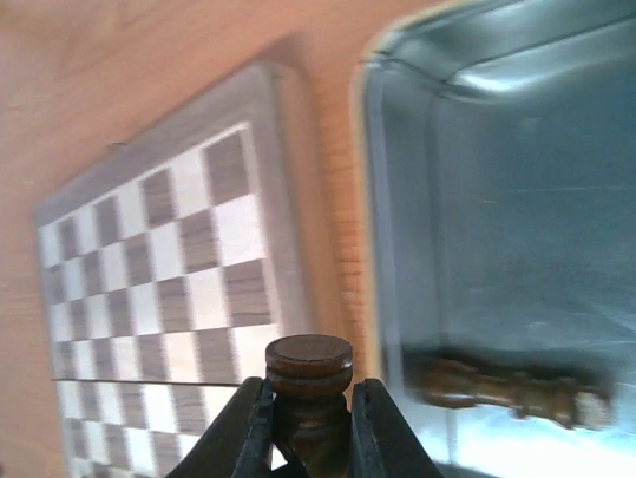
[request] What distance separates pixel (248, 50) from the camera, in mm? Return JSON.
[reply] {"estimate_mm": 240}
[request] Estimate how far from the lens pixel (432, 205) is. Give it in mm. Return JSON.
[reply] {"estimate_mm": 178}
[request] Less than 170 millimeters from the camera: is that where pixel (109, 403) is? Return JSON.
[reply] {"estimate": false}
